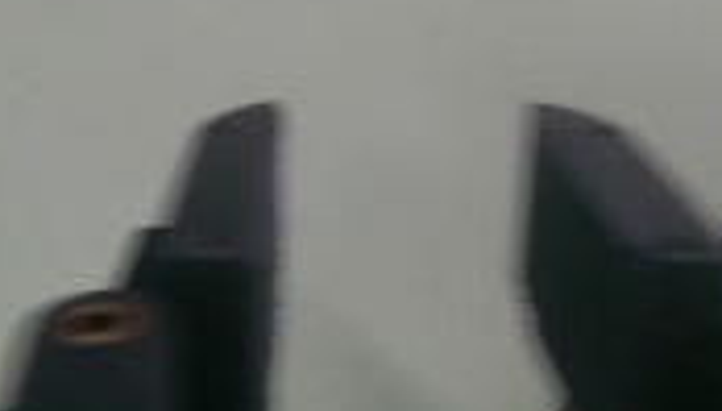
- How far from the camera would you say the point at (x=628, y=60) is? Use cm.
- 18.2 cm or so.
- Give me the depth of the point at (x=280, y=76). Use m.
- I'd estimate 0.187 m.
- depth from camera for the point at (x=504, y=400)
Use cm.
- Its depth is about 14.7 cm.
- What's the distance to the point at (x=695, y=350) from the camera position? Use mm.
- Approximately 77 mm.
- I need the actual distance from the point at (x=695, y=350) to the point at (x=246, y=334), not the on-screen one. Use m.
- They're about 0.037 m apart.
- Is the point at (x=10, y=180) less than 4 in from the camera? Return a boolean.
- False
